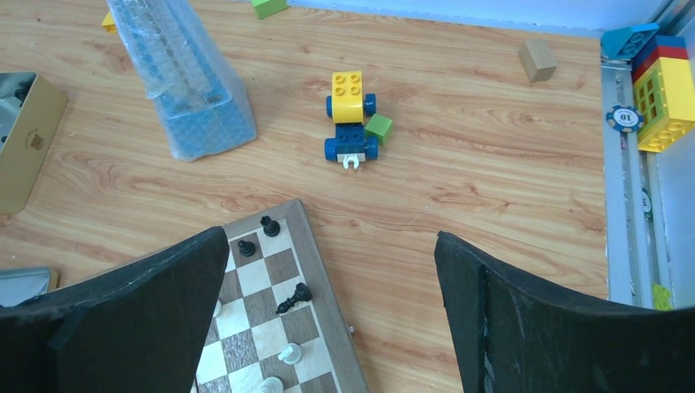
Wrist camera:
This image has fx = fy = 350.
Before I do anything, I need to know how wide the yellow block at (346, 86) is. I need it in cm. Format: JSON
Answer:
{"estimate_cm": 3.2}
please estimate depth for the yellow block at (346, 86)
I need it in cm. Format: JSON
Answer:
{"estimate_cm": 36.8}
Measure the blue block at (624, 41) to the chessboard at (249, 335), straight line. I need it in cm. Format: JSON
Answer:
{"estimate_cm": 57.5}
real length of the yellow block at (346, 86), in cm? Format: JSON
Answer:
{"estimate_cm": 5.6}
